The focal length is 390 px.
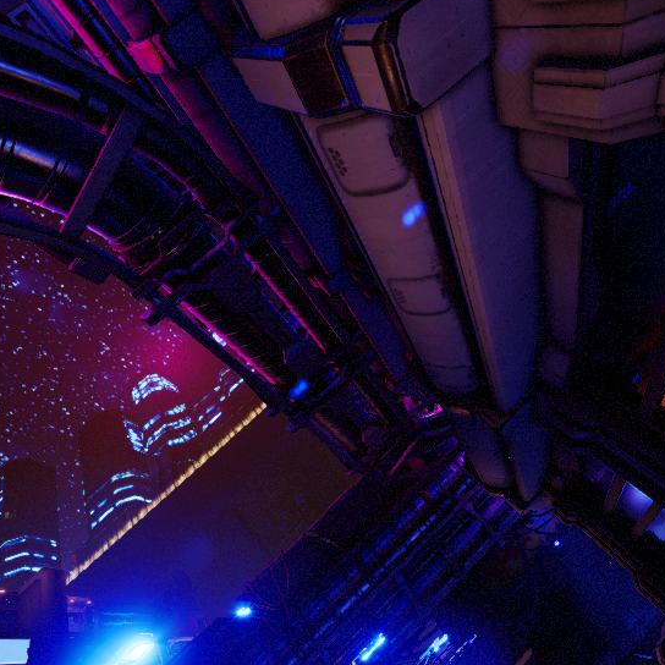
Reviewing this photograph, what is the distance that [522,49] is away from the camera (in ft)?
6.54

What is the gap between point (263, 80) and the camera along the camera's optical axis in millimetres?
2710

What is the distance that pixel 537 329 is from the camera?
449 centimetres

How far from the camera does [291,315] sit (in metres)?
12.9

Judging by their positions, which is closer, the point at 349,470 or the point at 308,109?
the point at 308,109

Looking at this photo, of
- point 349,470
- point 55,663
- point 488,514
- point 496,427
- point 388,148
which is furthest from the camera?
point 55,663

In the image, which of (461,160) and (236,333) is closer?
(461,160)

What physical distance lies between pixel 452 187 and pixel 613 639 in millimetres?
33883

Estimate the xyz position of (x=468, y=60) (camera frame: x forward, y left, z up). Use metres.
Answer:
(2.06, -0.76, 1.51)

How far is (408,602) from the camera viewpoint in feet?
64.9

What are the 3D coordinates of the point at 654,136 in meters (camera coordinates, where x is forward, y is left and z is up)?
(2.24, -1.96, 1.19)

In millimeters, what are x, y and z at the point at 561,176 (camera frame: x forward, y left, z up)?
(2574, -1580, 1075)

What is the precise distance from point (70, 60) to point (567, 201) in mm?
5501

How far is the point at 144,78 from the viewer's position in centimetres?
735

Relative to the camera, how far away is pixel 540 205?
10.5 ft

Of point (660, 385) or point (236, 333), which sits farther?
point (236, 333)

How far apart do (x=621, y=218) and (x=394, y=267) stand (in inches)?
73.7

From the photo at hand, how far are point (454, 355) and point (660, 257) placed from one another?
2.46 metres

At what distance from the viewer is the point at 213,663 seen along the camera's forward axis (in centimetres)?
2079

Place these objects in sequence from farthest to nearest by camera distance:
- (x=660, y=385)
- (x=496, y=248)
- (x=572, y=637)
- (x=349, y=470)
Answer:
(x=572, y=637) > (x=349, y=470) > (x=660, y=385) > (x=496, y=248)

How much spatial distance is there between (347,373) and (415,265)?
7.03 meters

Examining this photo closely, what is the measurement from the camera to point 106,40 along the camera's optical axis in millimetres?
6807

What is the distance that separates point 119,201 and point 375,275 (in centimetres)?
422
